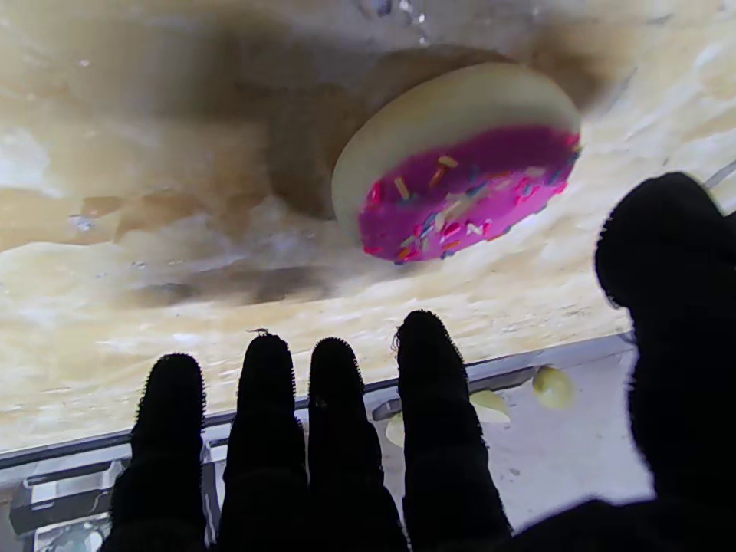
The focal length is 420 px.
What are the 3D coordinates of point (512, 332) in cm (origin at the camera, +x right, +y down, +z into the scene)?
(11.5, 4.5, 33.2)

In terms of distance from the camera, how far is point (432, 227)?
104mm

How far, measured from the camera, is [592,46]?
93 mm

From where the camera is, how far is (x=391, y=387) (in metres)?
0.44

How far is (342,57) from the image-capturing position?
8.2cm

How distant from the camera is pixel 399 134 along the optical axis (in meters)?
0.09

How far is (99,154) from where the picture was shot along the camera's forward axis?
9.2cm

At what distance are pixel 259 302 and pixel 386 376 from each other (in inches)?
8.85

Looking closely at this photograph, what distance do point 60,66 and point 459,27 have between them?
7.3 cm

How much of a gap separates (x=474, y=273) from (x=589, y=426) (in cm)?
31.6

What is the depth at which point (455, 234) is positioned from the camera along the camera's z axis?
0.11m

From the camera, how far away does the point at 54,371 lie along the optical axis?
0.662 feet

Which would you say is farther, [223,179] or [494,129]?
[223,179]

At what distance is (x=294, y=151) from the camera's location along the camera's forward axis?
10.3 cm

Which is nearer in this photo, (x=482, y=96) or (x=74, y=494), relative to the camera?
(x=482, y=96)

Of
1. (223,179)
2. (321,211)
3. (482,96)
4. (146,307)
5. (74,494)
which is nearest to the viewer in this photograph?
(482,96)

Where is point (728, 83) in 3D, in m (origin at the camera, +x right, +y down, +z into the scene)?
(0.101, -0.054, 0.114)

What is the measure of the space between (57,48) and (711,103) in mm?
162

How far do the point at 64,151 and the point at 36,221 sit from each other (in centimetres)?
2.9

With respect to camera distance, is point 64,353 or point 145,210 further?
point 64,353

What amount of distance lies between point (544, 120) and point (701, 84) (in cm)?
6.6

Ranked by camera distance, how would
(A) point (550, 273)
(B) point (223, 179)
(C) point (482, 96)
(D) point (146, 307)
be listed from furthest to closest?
1. (A) point (550, 273)
2. (D) point (146, 307)
3. (B) point (223, 179)
4. (C) point (482, 96)

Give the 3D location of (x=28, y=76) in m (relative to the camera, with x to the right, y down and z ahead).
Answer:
(-0.060, -0.035, 0.073)
